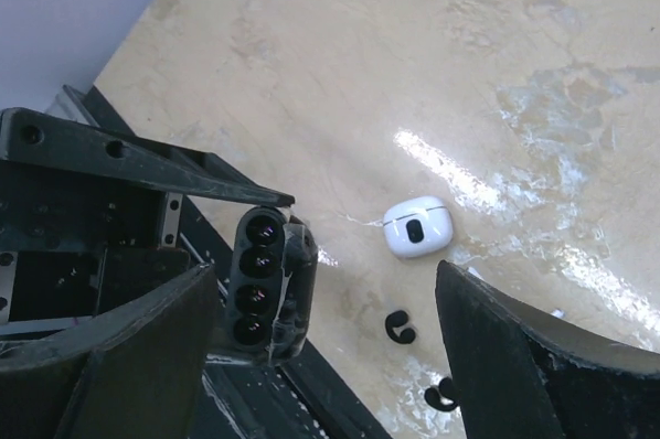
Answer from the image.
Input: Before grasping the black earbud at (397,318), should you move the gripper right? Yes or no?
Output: yes
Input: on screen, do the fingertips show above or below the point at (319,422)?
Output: above
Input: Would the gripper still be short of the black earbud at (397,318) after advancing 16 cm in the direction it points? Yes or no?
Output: no
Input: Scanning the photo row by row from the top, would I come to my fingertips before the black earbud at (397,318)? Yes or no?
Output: yes
